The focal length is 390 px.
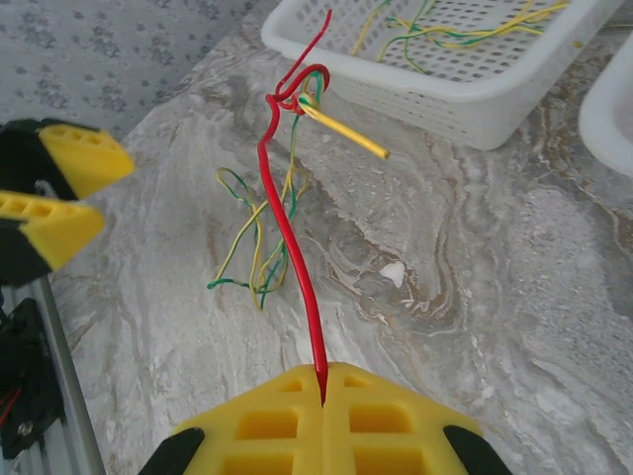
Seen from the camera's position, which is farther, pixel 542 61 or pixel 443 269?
pixel 443 269

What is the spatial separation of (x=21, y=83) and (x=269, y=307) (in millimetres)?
535

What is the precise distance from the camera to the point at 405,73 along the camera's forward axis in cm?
24.7

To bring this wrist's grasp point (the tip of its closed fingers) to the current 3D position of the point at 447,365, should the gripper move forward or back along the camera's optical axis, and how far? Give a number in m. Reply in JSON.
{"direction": "forward", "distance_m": 0.160}

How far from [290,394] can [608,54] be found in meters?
0.378

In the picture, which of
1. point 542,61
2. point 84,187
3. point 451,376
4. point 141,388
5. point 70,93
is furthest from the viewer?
point 70,93

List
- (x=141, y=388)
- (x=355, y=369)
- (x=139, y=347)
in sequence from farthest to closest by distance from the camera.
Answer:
(x=139, y=347)
(x=141, y=388)
(x=355, y=369)

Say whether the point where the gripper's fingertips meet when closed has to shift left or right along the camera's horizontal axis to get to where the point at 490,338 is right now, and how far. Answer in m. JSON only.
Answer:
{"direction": "right", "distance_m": 0.111}

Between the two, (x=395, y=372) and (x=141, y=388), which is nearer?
(x=395, y=372)

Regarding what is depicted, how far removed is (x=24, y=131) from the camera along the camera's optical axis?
265 mm

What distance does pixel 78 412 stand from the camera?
37.9 centimetres

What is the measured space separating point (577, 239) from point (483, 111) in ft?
0.348

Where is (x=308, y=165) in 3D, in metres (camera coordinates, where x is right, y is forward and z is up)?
(-0.010, 0.402, 0.075)

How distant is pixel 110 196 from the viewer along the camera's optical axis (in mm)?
553

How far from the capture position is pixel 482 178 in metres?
0.307

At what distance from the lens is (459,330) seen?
26.0 centimetres

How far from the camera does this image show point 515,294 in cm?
25.5

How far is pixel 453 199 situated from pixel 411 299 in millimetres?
89

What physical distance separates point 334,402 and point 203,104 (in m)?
0.566

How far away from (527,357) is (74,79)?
704mm

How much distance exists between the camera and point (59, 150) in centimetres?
27.4

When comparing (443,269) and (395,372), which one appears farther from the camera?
(443,269)

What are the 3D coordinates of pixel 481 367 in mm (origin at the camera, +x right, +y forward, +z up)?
(104, 244, -82)

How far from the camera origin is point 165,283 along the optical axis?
412mm

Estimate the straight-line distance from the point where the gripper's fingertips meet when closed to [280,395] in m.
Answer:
0.020

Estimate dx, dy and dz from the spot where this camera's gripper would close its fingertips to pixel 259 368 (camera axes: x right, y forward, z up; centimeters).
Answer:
(-4.8, 21.9, -7.0)

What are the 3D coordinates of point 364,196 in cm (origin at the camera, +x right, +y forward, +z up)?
(4.2, 35.0, 3.8)
